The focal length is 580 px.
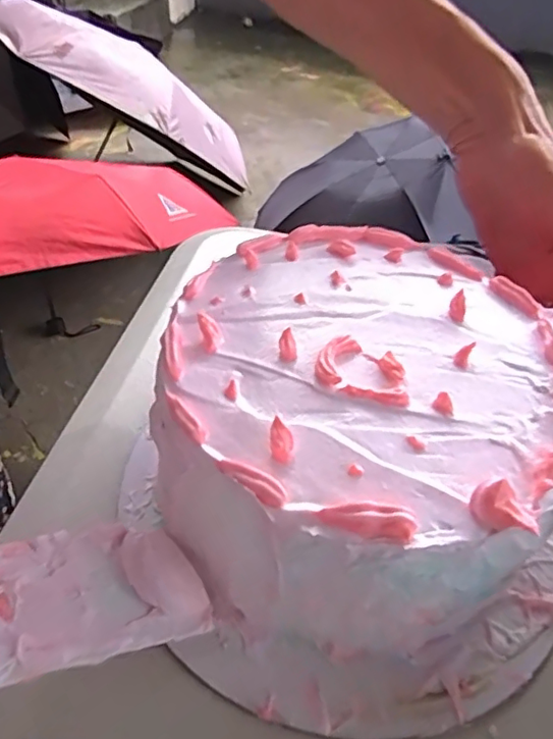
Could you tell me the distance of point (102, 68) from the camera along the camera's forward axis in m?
1.428

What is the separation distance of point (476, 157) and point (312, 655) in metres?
0.246

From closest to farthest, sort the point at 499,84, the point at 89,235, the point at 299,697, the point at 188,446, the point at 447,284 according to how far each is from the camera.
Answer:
the point at 188,446 < the point at 299,697 < the point at 447,284 < the point at 499,84 < the point at 89,235

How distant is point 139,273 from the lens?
5.477 ft

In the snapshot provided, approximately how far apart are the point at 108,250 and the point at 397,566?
0.963 meters

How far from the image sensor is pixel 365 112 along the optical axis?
103.83 inches

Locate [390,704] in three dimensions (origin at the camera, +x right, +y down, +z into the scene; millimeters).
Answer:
(40, 116, 199)

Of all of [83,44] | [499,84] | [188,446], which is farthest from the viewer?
[83,44]

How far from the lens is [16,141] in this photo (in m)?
2.158

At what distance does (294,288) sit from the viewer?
8.99 inches

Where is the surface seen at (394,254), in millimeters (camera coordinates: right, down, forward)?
(50, -49, 251)

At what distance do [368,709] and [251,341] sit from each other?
0.437 feet

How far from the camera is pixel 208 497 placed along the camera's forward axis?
0.180 metres

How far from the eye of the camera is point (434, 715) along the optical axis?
0.197m

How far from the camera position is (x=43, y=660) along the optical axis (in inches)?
7.10

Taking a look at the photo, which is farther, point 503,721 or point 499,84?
point 499,84

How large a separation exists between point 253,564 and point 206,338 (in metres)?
0.077

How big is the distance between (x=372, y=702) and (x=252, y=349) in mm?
130

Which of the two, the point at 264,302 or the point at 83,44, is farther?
the point at 83,44

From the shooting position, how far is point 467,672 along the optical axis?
0.208m

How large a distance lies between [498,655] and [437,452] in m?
0.094

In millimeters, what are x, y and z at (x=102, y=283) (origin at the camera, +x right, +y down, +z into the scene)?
(-465, -227, 1573)

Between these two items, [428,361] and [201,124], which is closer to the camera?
[428,361]
